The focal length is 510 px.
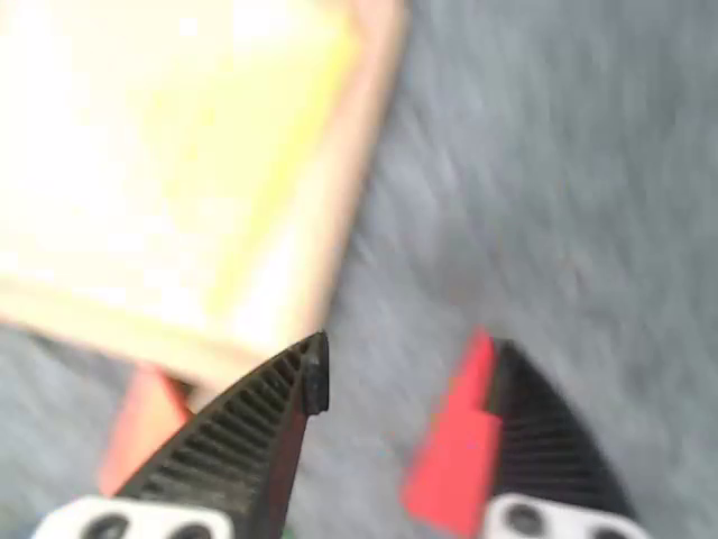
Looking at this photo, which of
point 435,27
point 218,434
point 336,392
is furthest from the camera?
point 336,392

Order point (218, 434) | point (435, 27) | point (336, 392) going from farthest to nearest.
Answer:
point (336, 392)
point (435, 27)
point (218, 434)

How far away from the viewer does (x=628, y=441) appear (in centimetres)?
18.2

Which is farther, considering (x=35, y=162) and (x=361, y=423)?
(x=361, y=423)

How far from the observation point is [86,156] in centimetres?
15.3

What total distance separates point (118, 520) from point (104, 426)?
11.6cm

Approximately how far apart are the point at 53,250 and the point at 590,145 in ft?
0.554

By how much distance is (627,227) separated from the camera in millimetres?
163

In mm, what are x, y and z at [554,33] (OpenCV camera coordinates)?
(58, -67, 149)

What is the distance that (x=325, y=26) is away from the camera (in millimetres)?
144

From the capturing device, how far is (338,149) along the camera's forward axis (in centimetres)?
15.2

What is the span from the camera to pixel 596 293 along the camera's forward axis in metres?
0.169

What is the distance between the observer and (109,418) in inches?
6.82

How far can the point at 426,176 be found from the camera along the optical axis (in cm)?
15.8

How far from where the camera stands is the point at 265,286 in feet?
0.532

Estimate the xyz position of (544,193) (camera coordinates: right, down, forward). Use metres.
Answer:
(0.060, -0.022, 0.160)

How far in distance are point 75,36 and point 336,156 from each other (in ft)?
0.266

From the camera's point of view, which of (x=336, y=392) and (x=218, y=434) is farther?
(x=336, y=392)

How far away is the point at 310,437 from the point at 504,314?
80mm

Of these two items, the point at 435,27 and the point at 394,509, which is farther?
the point at 394,509

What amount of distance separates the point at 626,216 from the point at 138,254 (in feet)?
0.505

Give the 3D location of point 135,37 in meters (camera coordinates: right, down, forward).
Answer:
(-0.062, -0.064, 0.145)

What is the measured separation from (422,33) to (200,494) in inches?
5.15
